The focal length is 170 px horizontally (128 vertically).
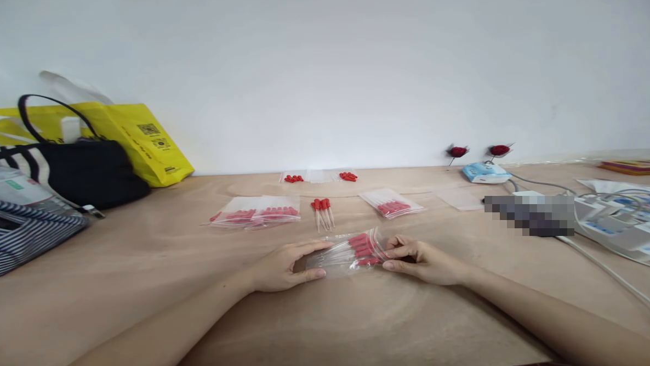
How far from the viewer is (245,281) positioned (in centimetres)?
23.1

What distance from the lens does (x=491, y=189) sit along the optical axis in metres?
0.483

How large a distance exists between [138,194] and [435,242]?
2.625ft

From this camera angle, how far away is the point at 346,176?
0.590 meters

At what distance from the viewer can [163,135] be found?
1.950ft

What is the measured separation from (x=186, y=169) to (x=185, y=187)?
110mm

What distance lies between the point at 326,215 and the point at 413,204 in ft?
0.682

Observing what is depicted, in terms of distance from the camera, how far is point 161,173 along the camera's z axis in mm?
575

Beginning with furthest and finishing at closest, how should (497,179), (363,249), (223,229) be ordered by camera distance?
(497,179) > (223,229) > (363,249)

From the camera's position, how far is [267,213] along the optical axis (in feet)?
1.290

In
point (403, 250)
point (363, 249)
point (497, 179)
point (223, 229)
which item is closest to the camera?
point (403, 250)

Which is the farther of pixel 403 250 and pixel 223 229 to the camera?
pixel 223 229

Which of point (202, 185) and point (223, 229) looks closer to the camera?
point (223, 229)

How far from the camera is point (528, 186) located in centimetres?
49.4

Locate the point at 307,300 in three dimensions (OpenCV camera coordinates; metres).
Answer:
(-0.024, 0.214, 0.233)

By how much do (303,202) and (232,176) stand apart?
352 mm

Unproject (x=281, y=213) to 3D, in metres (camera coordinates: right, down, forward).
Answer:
(-0.096, 0.089, 0.393)

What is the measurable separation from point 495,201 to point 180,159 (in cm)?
98.4

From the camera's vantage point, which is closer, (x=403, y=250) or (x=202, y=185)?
(x=403, y=250)

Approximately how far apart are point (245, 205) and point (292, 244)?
22.1 centimetres

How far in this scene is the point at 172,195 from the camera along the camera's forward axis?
0.545 metres

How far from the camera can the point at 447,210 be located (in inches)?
15.68

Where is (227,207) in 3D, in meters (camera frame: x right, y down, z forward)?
(-0.231, 0.080, 0.432)
